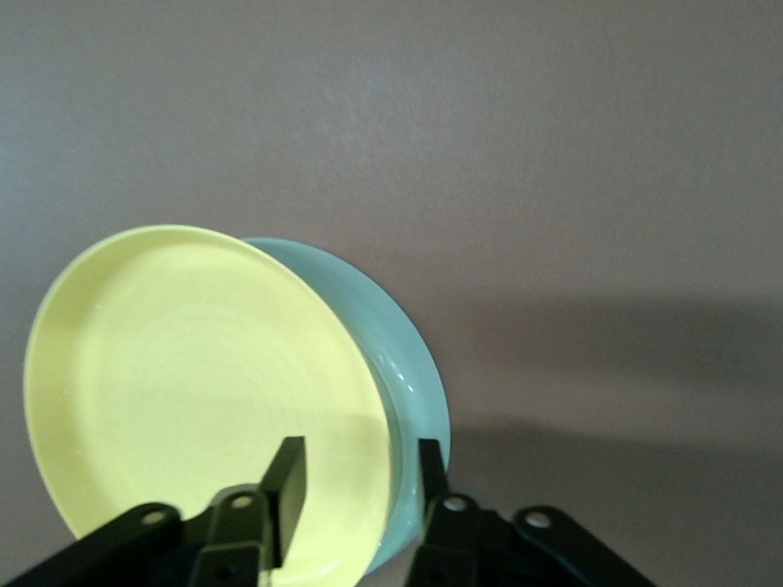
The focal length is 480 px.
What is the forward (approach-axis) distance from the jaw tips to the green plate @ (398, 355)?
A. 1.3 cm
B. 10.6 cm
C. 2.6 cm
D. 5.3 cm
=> C. 2.6 cm
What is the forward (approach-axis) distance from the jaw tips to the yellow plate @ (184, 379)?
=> 3.3 cm
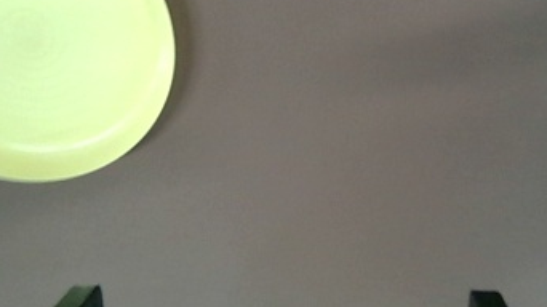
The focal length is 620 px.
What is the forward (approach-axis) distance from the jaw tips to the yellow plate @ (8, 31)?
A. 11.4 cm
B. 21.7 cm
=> B. 21.7 cm
